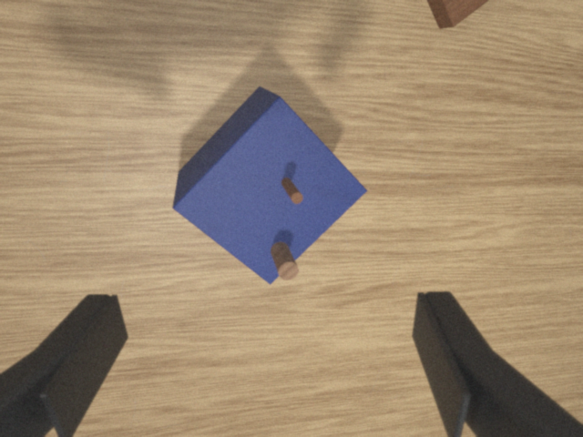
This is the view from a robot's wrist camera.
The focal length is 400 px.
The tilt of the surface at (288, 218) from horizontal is 0 deg.
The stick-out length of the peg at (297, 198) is 2 cm.
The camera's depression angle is 65 deg.
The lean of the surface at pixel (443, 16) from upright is 0 deg.
